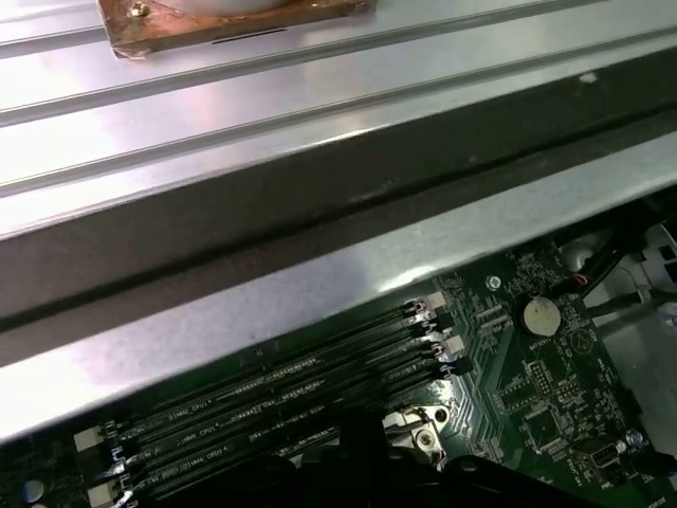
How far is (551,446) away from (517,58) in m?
0.238

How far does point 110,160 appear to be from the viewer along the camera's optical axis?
0.721ft

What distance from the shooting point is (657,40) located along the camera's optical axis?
303 millimetres

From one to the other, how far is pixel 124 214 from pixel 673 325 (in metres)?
0.293

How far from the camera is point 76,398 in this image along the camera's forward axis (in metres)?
0.039

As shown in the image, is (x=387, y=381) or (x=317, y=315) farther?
(x=387, y=381)

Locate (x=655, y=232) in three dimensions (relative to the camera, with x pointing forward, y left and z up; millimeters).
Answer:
(237, -182, 16)

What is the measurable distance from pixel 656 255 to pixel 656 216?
0.078 ft

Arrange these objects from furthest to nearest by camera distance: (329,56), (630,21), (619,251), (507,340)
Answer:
(630,21), (329,56), (619,251), (507,340)

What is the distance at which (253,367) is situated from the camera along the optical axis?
0.605 ft

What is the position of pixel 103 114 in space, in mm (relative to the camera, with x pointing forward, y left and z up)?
(224, 127, 78)

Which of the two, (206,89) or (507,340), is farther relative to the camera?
(206,89)

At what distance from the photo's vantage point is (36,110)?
0.718 ft

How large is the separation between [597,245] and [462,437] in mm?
141

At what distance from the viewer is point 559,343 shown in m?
0.211

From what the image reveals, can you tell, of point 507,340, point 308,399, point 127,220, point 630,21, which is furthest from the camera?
point 630,21

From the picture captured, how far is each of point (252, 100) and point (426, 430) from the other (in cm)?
19.8

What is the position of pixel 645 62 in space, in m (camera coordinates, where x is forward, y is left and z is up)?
(0.058, -0.043, 0.027)

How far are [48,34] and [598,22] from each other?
0.355 metres

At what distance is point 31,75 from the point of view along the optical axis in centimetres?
22.2

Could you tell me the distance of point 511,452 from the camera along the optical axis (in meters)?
0.195

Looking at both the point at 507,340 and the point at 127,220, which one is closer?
the point at 127,220

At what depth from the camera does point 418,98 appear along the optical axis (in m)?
0.261
